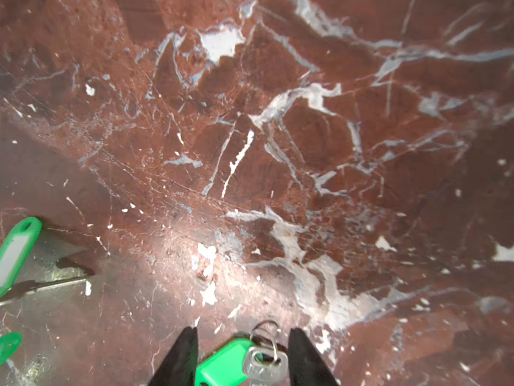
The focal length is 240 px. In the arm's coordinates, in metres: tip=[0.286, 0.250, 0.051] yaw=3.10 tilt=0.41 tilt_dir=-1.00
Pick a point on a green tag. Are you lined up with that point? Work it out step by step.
Green tag: pixel (224, 368)
Spot straight below the gripper: (254, 287)
Offset right in the picture ≈ -0.017 m
Offset up in the picture ≈ -0.048 m
Picture right, in the arm's axes = (cos(yaw), sin(yaw)) = (cos(3.10), sin(3.10)) = (-0.999, 0.042)
Picture up, in the arm's axes = (-sin(yaw), cos(yaw)) = (-0.042, -0.999)
Move = offset right × picture right + offset up × picture up = -0.017 × (-0.999, 0.042) + (-0.048) × (-0.042, -0.999) = (0.019, 0.047) m
Target = tip + move = (0.286, 0.250) + (0.019, 0.047) = (0.305, 0.297) m
Distance to move = √(0.019² + 0.047²) = 0.051 m
Lined up (within 0.02 m)? 0.051 ≥ 0.02, so no
